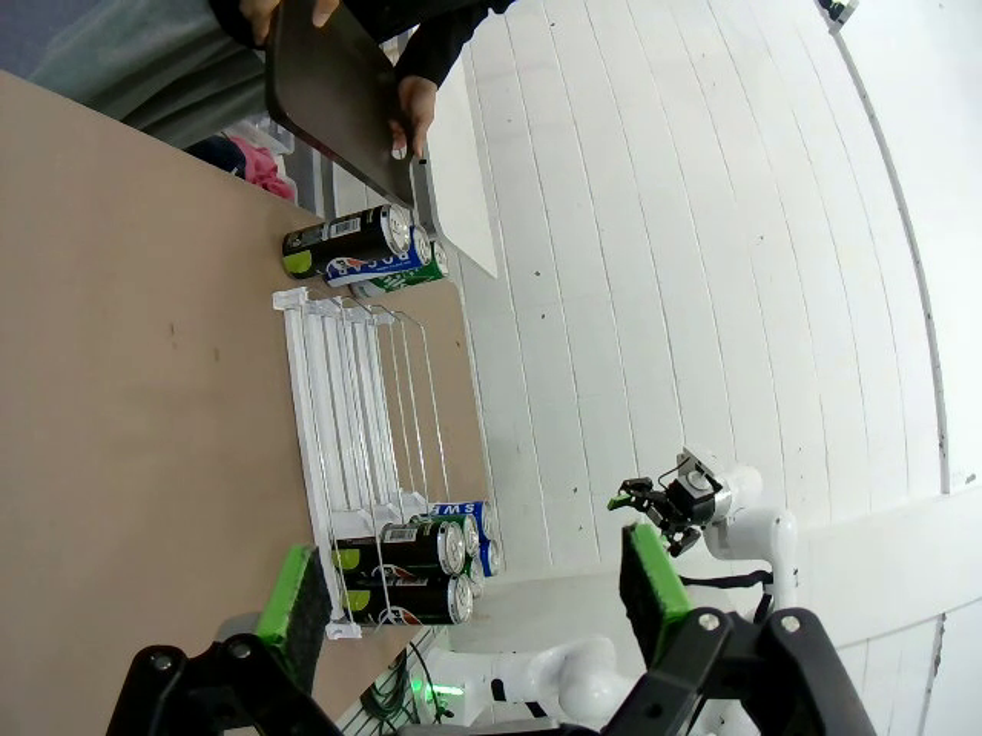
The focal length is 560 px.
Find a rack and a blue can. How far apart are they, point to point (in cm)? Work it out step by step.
Rack: pixel (359, 356), depth ≈ 71.5 cm
Blue can: pixel (342, 272), depth ≈ 62.5 cm
Gap in the image plane ≈ 9.6 cm
Depth gap = 71.5 − 62.5 = 9.0 cm
Total distance = √(gap in the image plane² + depth gap²) = √(9.6² + 9.0²) = 13.2 cm
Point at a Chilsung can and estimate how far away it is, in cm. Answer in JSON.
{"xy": [421, 601], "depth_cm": 53.4}
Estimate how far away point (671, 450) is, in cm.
202.0
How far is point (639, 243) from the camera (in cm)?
207.6
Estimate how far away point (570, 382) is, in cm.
212.0
